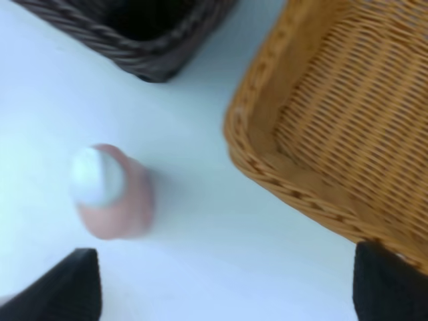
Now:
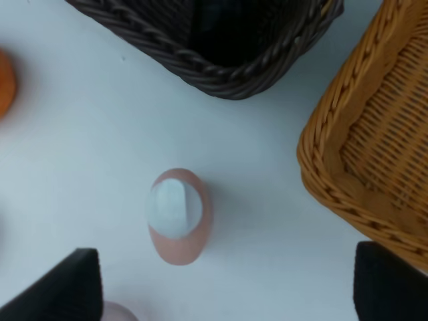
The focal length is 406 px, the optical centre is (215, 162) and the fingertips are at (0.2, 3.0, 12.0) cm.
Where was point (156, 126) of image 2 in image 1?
[94, 111]
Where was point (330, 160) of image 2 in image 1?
[259, 139]
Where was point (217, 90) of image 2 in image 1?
[133, 64]
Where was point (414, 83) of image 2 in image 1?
[341, 66]
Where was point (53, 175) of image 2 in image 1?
out of view
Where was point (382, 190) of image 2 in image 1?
[314, 169]
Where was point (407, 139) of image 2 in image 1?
[335, 119]
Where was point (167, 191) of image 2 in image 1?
[85, 159]
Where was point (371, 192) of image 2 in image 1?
[302, 170]
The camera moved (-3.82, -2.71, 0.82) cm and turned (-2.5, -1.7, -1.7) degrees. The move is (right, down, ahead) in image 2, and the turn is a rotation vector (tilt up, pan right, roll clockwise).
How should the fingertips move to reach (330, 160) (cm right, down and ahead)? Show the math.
Same point in image 1: (259, 139)
Lens distortion: small
With the camera's turn undone = (259, 139) rotated by (2.5, 1.7, 1.7) degrees = (272, 123)
Disparity in x = 272 - 330 = -58 px
Pixels from centre = 272 - 215 = 57 px
Depth = (focal length · move right - pixels from centre · move ahead) / disparity = (406 · (-3.82) - 57 · 0.82) / (-58) = (-1550.92 - 46.74) / (-58) = -1597.66 / (-58) = 27.5 cm
Right of the camera = (x - centre x) · depth / focal length = (330 - 215) · 27.5 / 406 = 7.8 cm
Down from the camera = (y - centre y) · depth / focal length = (160 - 162) · 27.5 / 406 = -0.1 cm
Offset = (right, down, depth) - fingertips = (7.8, -0.1, 27.5) - (0.2, 3.0, 12.0) = (7.6, -3.1, 15.5) cm
Between the fingers? no
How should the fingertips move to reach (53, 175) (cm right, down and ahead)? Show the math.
Same point in image 1: out of view, so can't triangulate
Depth by eye ≈ 30.9 cm
Right of the camera = (x - centre x) · depth / focal length = (53 - 215) · 30.9 / 406 = -12.3 cm
Down from the camera = (y - centre y) · depth / focal length = (175 - 162) · 30.9 / 406 = 1.0 cm
Offset = (right, down, depth) - fingertips = (-12.3, 1.0, 30.9) - (0.2, 3.0, 12.0) = (-12.5, -2.0, 18.9) cm
Between the fingers? no
